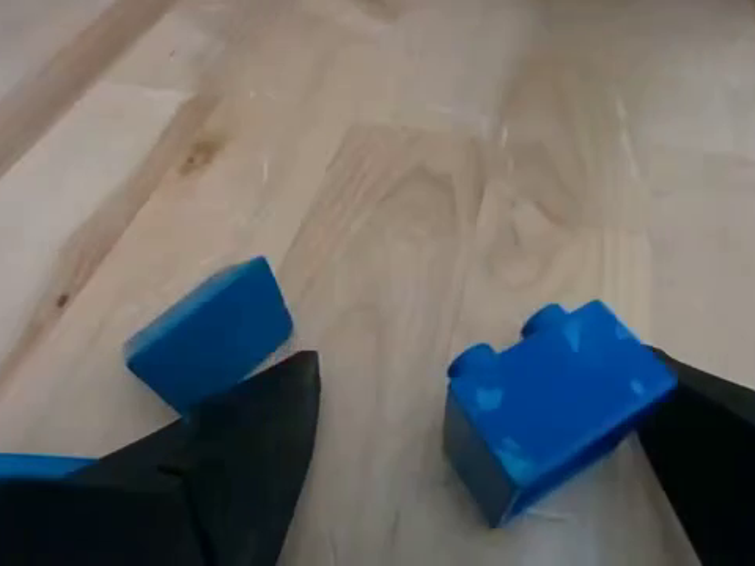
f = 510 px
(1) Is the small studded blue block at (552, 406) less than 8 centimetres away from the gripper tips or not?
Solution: Yep.
